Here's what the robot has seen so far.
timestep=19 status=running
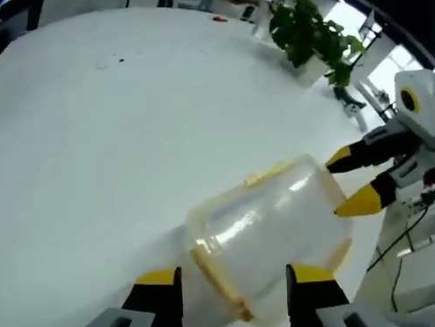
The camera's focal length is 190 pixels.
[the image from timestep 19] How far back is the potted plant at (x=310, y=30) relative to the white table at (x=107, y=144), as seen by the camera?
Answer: 21.0 centimeters.
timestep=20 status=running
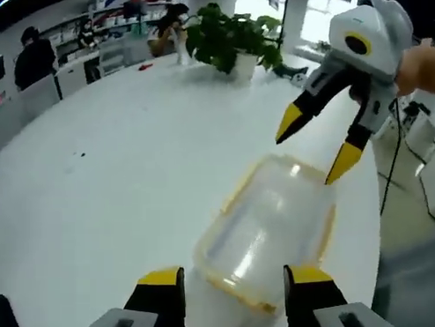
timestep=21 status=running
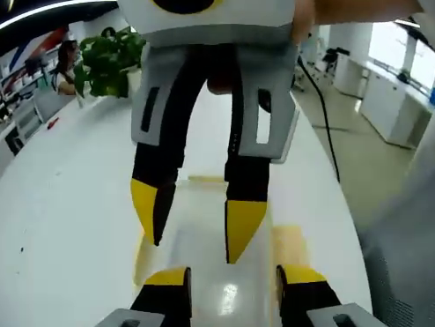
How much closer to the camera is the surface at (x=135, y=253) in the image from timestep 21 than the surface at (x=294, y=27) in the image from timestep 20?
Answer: 336.6 centimeters.
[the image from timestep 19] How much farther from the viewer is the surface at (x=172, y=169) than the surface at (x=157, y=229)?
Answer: 4.4 centimeters.
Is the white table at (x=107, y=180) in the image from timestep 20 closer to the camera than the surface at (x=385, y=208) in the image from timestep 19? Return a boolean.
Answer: True
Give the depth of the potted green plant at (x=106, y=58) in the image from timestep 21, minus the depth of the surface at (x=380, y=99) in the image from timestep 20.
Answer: 28.5 centimeters.
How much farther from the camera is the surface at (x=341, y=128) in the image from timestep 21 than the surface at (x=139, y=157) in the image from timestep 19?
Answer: 166.6 centimeters.
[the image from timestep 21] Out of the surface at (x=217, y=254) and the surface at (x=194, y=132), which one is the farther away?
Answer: The surface at (x=194, y=132).
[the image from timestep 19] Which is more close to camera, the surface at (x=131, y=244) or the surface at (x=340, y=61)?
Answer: The surface at (x=131, y=244).
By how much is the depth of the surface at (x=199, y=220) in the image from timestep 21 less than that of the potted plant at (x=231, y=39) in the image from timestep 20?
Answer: 26.8 centimeters.
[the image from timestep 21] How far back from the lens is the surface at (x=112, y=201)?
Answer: 26.9 centimeters.
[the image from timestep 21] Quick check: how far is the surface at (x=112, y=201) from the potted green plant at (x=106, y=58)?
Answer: 42.2 centimeters.
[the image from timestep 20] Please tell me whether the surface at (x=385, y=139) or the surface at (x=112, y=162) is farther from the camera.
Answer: The surface at (x=385, y=139).
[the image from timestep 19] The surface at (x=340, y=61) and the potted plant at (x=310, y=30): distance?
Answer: 15.5 centimeters.
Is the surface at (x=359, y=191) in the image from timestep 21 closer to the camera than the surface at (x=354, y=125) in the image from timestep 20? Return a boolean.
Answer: False
